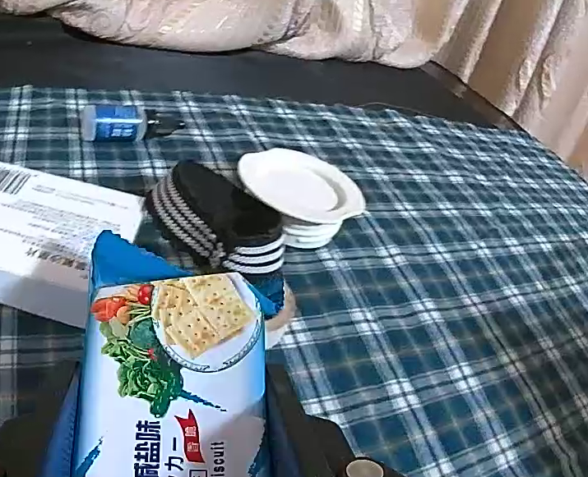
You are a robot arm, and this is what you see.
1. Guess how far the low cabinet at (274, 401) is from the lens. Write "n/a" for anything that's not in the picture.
n/a
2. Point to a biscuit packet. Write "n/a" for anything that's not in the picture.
(175, 426)
